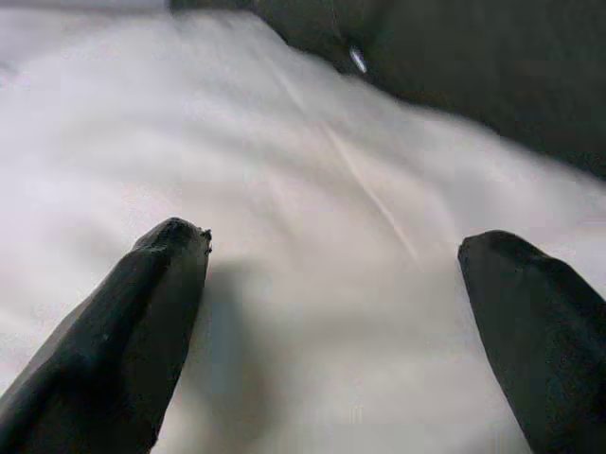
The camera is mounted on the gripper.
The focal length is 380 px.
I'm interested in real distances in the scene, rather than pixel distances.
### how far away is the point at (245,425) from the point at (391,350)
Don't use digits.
Four centimetres

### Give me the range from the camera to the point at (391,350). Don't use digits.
Nine centimetres

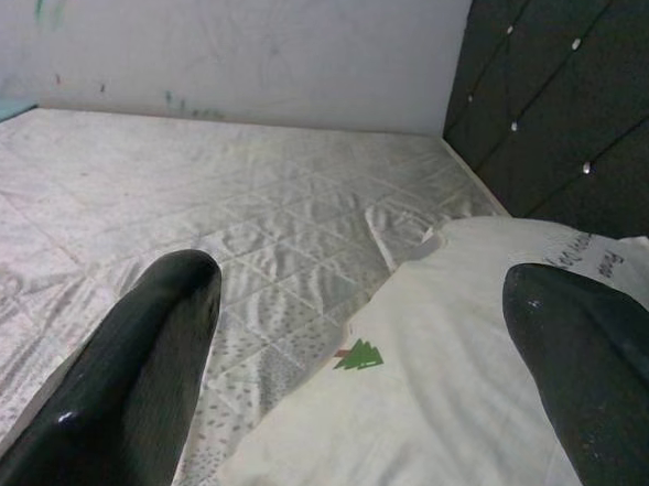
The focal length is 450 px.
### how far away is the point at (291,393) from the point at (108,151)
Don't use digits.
Ninety-two centimetres

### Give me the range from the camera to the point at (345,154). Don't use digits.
One hundred twenty-one centimetres

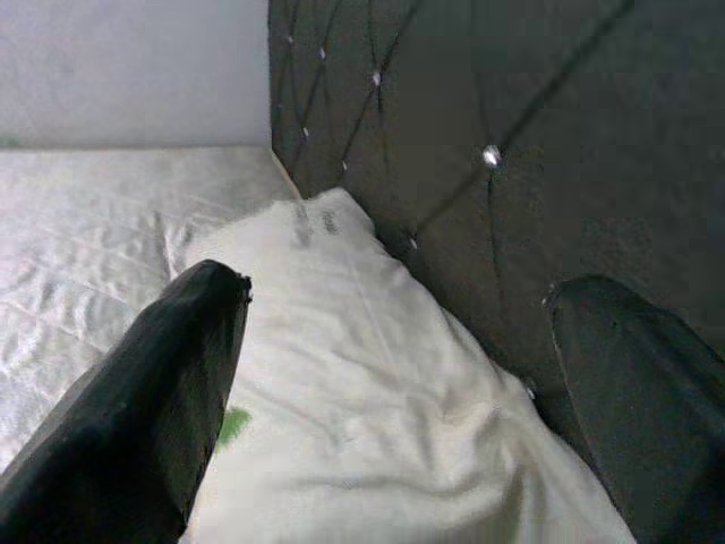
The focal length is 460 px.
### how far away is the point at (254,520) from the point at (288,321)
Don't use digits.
Nineteen centimetres

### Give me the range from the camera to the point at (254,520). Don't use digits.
Thirty-seven centimetres

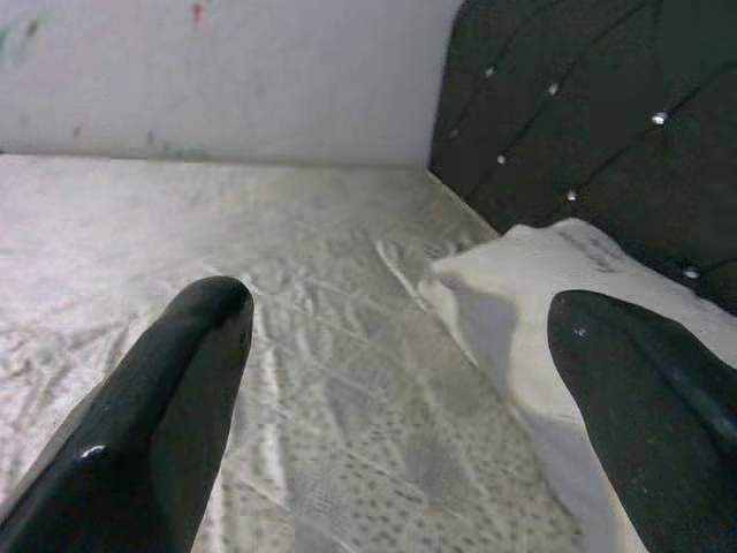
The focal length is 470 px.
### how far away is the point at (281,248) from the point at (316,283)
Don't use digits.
Fifteen centimetres

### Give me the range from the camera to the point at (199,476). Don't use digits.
Eight centimetres

